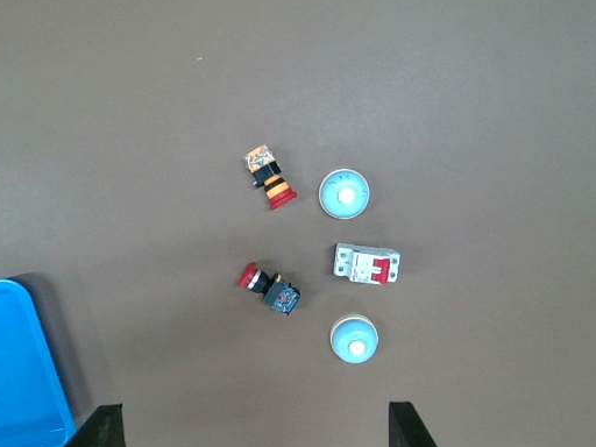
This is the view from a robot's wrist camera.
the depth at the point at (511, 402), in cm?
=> 62.3 cm
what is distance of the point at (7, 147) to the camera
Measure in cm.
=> 58.8 cm
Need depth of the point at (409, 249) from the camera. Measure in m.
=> 0.600 m
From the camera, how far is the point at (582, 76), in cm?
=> 57.0 cm
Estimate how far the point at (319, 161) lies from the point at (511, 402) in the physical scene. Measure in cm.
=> 42.9 cm
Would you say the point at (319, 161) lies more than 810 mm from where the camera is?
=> no
